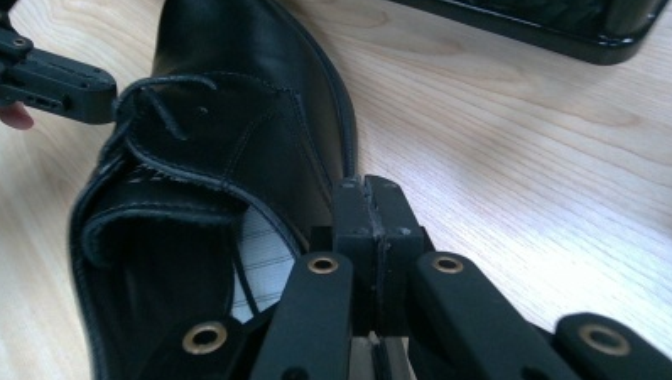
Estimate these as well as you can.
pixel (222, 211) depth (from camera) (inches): 4
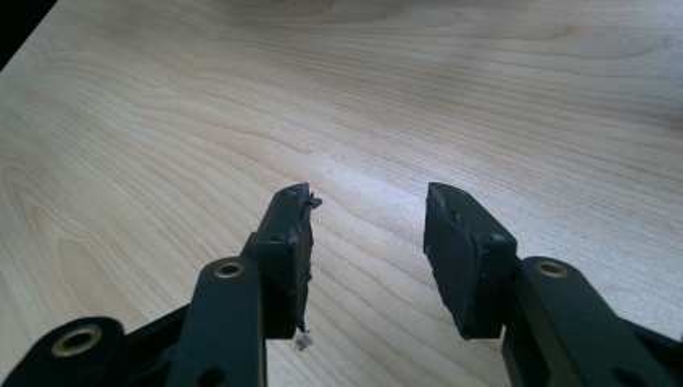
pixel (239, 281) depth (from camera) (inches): 3
